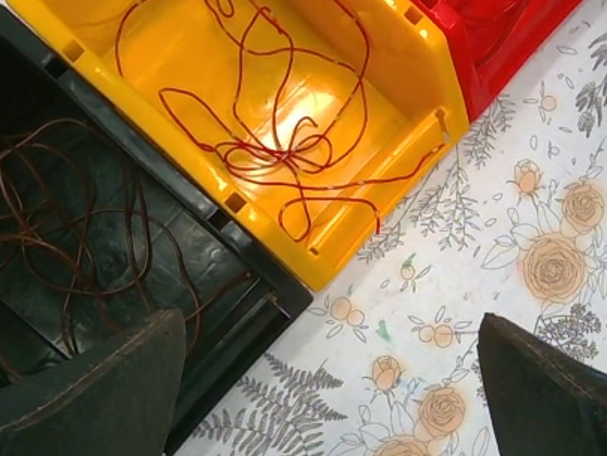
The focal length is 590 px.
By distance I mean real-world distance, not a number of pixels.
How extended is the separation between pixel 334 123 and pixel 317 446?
17.6 cm

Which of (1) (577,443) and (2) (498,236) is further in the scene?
(2) (498,236)

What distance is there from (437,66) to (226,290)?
0.509 ft

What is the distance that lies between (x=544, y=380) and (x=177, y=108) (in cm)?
25.7

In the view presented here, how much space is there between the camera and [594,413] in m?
0.082

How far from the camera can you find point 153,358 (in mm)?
126

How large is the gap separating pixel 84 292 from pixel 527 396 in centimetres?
24.8

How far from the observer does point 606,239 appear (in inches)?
13.36

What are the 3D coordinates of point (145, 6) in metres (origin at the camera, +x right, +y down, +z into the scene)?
(-0.081, -0.114, 0.314)

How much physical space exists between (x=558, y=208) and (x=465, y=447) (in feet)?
0.490

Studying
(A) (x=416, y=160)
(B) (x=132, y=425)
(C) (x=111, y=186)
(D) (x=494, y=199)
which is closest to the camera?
(B) (x=132, y=425)

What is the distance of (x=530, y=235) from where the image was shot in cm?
33.6

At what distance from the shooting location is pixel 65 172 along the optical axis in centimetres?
31.3

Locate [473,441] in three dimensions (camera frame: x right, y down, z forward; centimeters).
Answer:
(9.7, 12.2, 32.4)

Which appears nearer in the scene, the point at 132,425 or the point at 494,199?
the point at 132,425

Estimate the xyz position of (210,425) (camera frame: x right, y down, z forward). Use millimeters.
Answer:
(-50, 106, 313)

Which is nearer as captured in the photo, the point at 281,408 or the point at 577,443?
the point at 577,443

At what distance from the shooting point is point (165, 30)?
12.63 inches

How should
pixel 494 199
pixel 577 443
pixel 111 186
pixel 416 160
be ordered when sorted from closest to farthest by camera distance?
pixel 577 443 < pixel 416 160 < pixel 111 186 < pixel 494 199

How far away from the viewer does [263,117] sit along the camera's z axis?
320mm

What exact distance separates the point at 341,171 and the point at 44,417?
0.827 feet

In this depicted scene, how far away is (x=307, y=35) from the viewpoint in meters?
0.323

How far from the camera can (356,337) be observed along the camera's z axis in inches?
12.71
